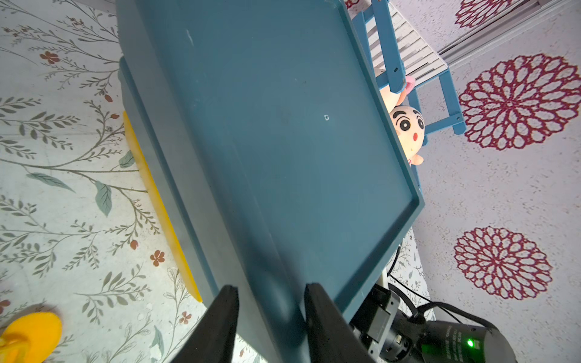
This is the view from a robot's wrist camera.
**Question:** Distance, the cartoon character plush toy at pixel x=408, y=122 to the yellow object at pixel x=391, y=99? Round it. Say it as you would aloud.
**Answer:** Nine centimetres.

